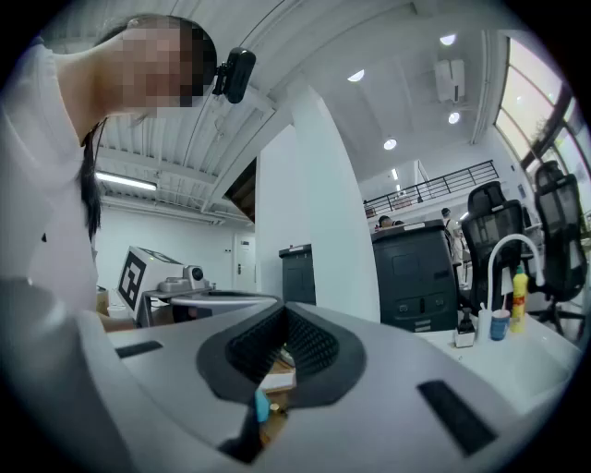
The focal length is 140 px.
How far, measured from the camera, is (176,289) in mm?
120

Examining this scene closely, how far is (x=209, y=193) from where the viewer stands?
7.720 feet

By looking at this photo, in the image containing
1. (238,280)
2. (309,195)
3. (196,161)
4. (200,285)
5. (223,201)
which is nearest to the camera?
(200,285)

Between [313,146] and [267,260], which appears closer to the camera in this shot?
[313,146]

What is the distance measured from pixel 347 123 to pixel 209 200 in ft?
14.311

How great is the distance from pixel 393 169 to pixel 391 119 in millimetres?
2402

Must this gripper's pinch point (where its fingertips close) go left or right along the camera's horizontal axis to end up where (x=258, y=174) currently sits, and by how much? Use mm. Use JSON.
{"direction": "left", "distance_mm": 379}

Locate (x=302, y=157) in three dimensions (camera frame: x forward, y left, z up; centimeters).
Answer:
(72.1, -6.4, 43.6)

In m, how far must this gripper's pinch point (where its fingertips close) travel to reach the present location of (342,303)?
0.460

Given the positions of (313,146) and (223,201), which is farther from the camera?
(223,201)

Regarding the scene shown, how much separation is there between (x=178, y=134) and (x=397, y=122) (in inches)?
214.94

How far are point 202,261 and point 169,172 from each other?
2201 millimetres

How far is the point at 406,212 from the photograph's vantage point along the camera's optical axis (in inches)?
161.88

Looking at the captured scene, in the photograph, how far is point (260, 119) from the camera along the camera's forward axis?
1180mm

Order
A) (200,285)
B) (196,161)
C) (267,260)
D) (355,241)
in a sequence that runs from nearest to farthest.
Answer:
(200,285) < (355,241) < (267,260) < (196,161)

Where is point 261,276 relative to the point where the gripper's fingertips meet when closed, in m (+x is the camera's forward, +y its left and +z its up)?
(1.114, 0.259, -0.324)

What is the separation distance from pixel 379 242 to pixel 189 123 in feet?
7.449

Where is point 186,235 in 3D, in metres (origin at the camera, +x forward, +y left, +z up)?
(2.915, 2.544, 0.001)

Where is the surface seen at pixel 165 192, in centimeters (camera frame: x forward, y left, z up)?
(220.5, 255.2, 86.8)

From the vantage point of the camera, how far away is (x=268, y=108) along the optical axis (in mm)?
1074

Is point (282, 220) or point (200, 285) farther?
point (282, 220)

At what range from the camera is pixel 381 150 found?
4063mm

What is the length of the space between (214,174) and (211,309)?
8.500 ft

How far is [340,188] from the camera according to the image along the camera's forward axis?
21.44 inches

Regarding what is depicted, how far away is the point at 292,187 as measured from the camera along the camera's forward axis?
5.012 feet

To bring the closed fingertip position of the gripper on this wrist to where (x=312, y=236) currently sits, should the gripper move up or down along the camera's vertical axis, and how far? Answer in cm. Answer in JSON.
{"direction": "up", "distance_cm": 4.9}

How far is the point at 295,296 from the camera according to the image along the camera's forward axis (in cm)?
102.6
